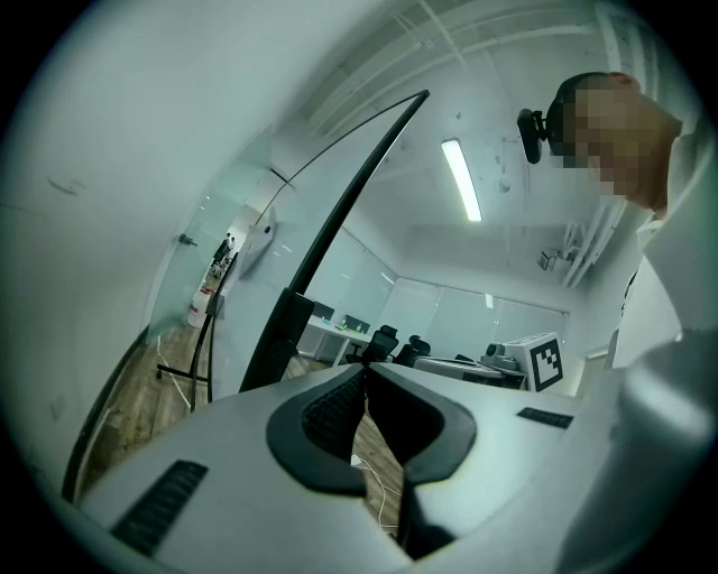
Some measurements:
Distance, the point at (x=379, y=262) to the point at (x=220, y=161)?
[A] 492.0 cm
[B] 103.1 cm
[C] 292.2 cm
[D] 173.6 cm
[C] 292.2 cm
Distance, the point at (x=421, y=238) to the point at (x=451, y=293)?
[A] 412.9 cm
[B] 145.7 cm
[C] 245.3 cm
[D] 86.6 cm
[B] 145.7 cm
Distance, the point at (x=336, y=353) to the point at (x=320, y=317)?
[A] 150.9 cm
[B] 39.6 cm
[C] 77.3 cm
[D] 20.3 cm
[C] 77.3 cm
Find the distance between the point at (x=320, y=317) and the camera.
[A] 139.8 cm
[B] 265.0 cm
[B] 265.0 cm
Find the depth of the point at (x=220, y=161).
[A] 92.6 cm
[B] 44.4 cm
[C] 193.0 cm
[A] 92.6 cm
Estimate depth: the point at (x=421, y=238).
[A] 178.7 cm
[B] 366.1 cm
[B] 366.1 cm
